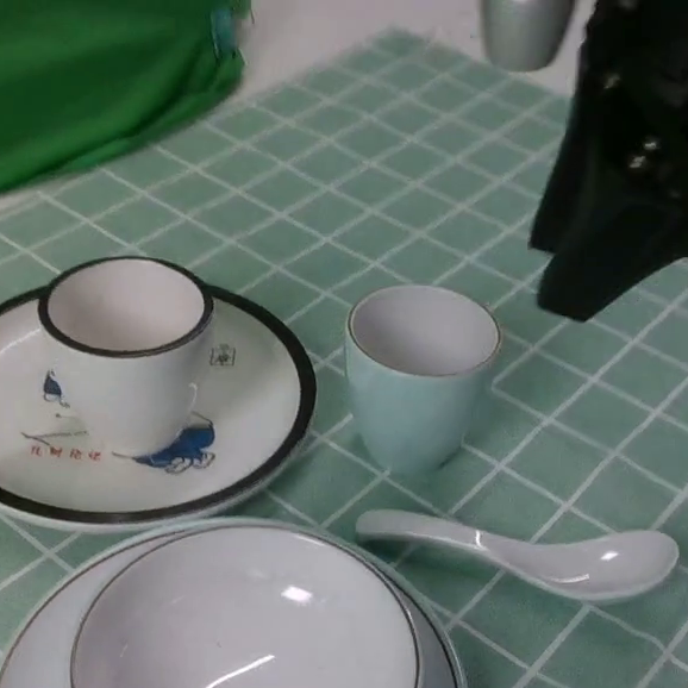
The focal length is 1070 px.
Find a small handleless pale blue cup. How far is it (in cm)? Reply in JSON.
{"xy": [421, 331], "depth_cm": 53.3}
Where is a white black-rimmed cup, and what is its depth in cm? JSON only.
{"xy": [125, 307], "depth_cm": 50.4}
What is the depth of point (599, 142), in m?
0.334
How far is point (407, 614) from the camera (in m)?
0.409
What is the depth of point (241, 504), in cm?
51.6
